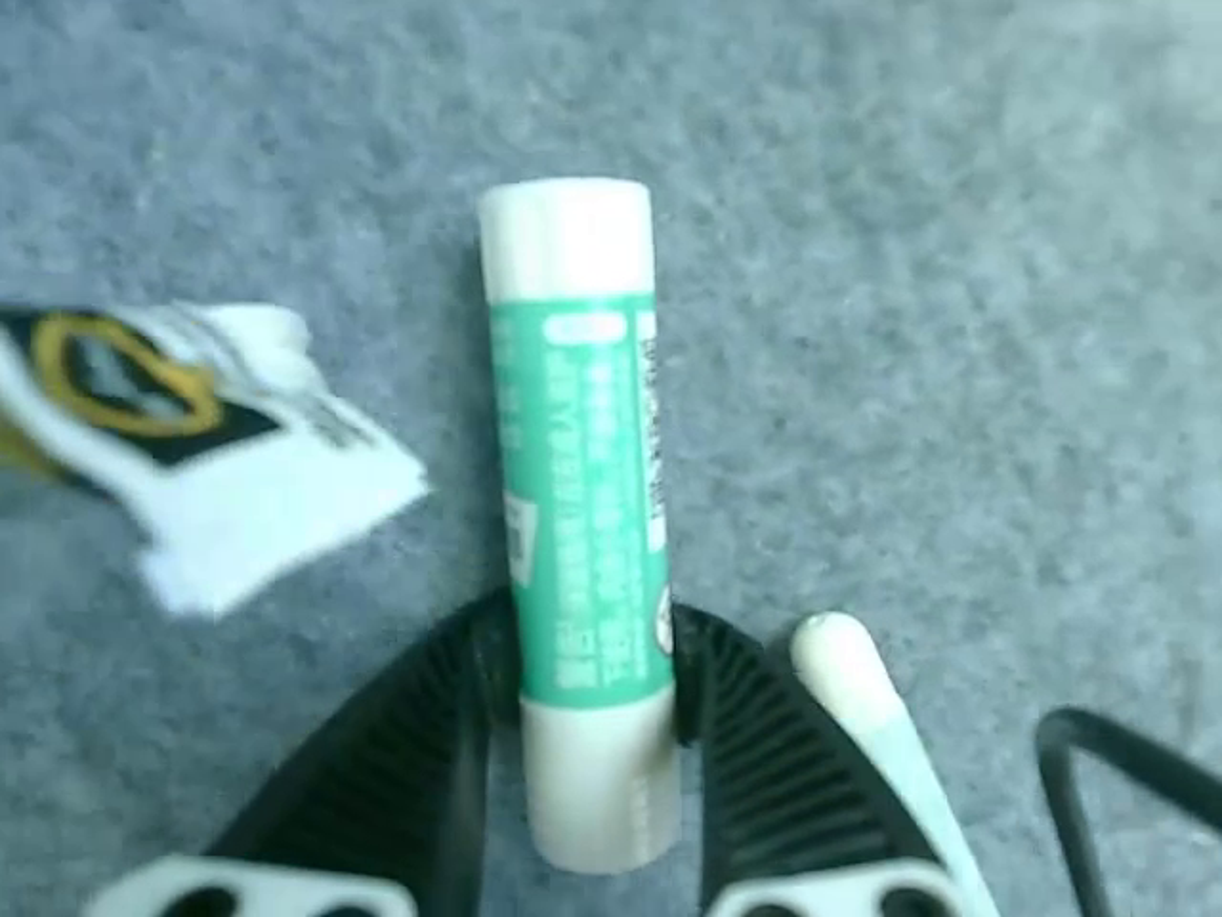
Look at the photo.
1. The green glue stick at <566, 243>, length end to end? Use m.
Around 0.084 meters long.
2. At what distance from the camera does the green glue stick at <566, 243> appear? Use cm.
9.5 centimeters from the camera.
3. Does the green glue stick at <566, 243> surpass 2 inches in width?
no
